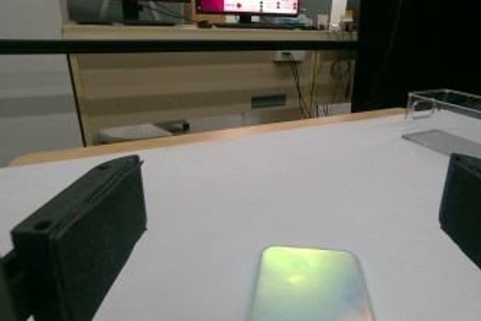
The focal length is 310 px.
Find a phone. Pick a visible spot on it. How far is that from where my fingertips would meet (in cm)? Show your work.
Where the fingertips would meet: pixel (284, 168), depth ~ 11.4 cm
Phone: pixel (311, 284), depth ~ 21.9 cm
Forward = object depth - fingertip depth = 21.9 - 11.4 = 10.5 cm
Right of the fingertips ~ 2.8 cm
Down from the fingertips ~ 8.8 cm
Distance = sqrt(forward**2 + right**2 + down**2) = sqrt(10.5**2 + 2.8**2 + 8.8**2) = 14.0 cm
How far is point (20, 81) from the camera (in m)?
1.140
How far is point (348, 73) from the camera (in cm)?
183.0
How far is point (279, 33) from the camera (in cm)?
149.6
